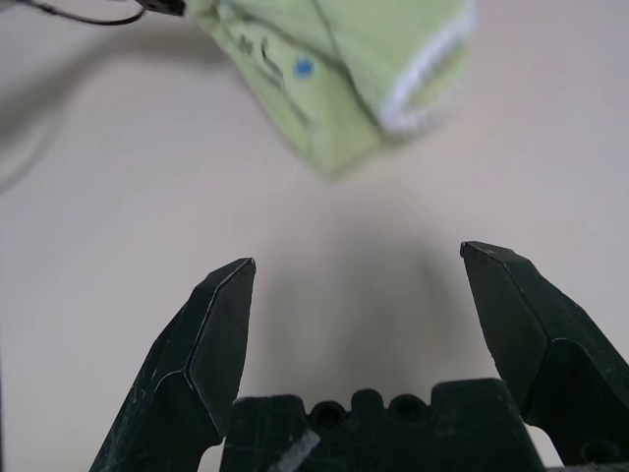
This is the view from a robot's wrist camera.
Which one's nearer, point (277, 128) or point (302, 82)? Answer: point (302, 82)
Is it point (475, 335) or point (612, 424) that's farther from the camera? Answer: point (475, 335)
Does the camera see point (225, 384) from a shorter distance than point (458, 436)? Yes or no? Answer: No
i need the depth for point (560, 362)
Answer in centimetres. Round it. Leave out the unit. Answer: 8
Measure point (458, 436) to point (475, 335), straight line. Answer in centimetres. Round it. Leave out the unit. Answer: 12
